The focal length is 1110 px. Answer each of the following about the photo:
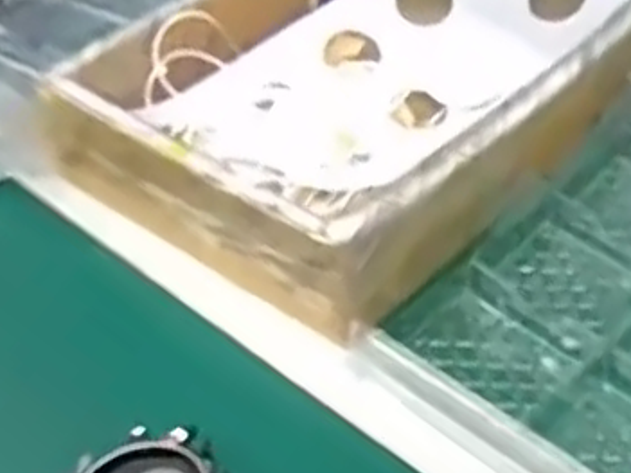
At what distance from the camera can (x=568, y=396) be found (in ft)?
1.382

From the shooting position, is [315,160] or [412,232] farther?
[315,160]

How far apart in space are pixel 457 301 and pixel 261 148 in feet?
0.412

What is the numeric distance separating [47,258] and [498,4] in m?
0.265

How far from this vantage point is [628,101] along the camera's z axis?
21.43 inches

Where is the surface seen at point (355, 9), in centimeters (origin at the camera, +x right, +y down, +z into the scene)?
(2.1, -11.5, 57.9)

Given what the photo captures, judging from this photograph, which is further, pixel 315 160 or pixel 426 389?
pixel 315 160

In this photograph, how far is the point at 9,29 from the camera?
0.618m

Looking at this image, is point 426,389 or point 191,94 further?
point 191,94

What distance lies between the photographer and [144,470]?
0.375m

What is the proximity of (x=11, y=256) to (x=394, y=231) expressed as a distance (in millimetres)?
238

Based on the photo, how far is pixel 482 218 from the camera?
49.4 cm

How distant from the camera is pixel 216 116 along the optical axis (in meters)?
0.550

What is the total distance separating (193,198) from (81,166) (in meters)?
0.079

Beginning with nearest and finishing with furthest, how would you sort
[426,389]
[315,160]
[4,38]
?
[426,389]
[315,160]
[4,38]

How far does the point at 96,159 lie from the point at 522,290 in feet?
0.649

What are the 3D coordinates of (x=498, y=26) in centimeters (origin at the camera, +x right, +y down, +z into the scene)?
(9.2, -10.6, 56.1)

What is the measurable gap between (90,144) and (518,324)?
20.6cm

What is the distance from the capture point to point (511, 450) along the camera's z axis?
0.407m

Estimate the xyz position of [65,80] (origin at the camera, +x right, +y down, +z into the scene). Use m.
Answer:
(-0.108, -0.068, 0.521)

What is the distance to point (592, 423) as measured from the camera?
412 mm

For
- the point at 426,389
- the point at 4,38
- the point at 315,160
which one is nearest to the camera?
the point at 426,389

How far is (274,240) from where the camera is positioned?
43.9 centimetres
